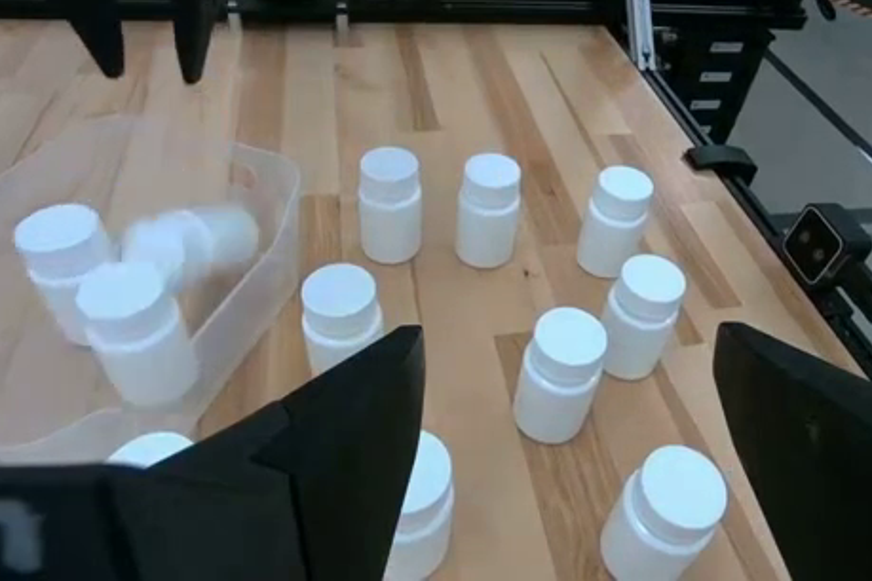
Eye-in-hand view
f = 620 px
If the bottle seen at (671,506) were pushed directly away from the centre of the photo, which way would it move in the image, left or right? right
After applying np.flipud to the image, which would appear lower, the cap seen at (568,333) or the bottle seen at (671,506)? the cap
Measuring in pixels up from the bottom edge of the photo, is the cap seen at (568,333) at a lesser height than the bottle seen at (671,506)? no
